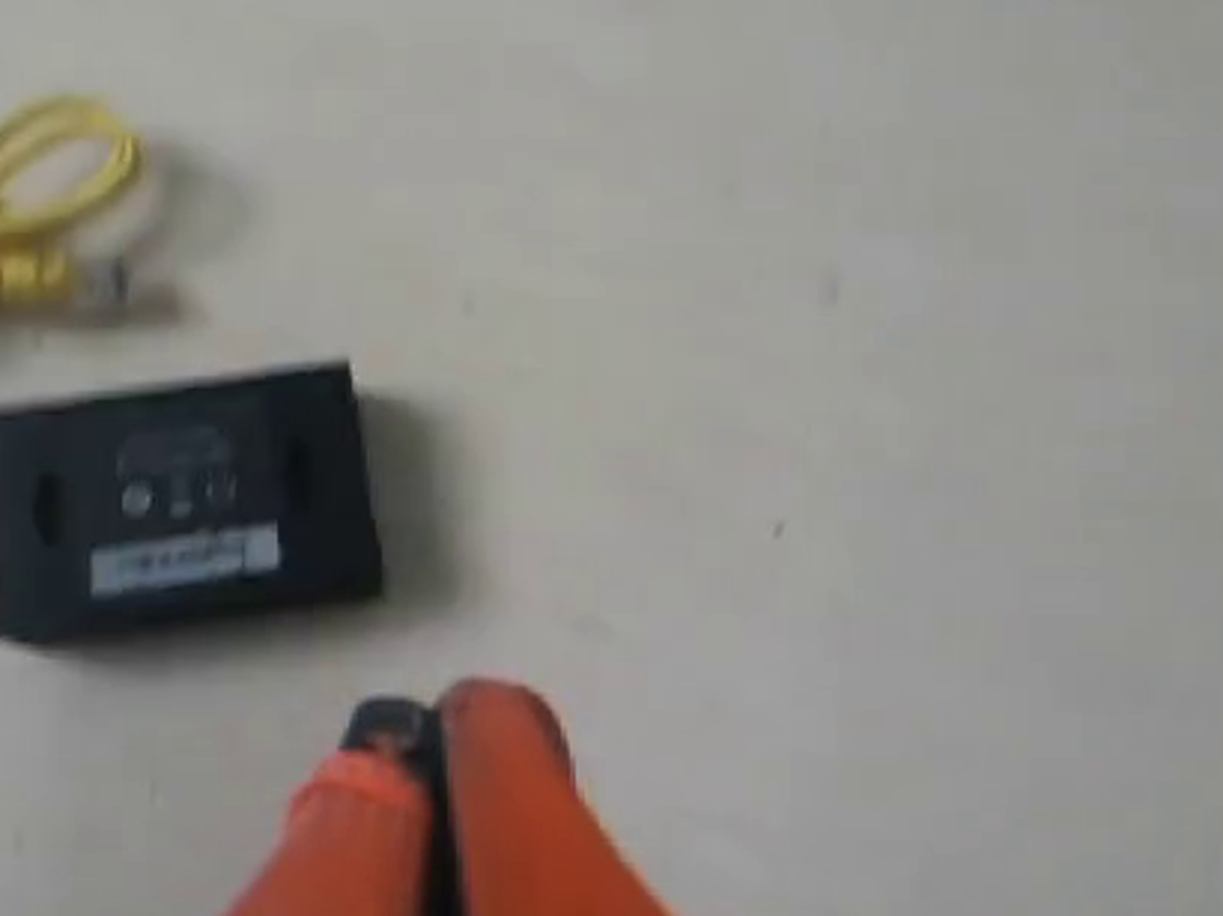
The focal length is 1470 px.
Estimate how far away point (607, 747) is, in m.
0.323
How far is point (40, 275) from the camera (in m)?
0.339
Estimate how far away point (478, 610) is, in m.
0.332
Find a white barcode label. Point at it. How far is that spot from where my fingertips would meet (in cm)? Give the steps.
Where the fingertips would meet: pixel (445, 804), depth: about 12.0 cm
White barcode label: pixel (228, 553), depth: about 31.2 cm
Ahead = object depth - fingertip depth = 31.2 - 12.0 = 19.2 cm
Right of the fingertips: about -4.7 cm
Down from the fingertips: about -0.2 cm
Total distance = sqrt(ahead^2 + right^2 + down^2) = sqrt(19.2^2 + (-4.7)^2 + (-0.2)^2) = 19.8 cm
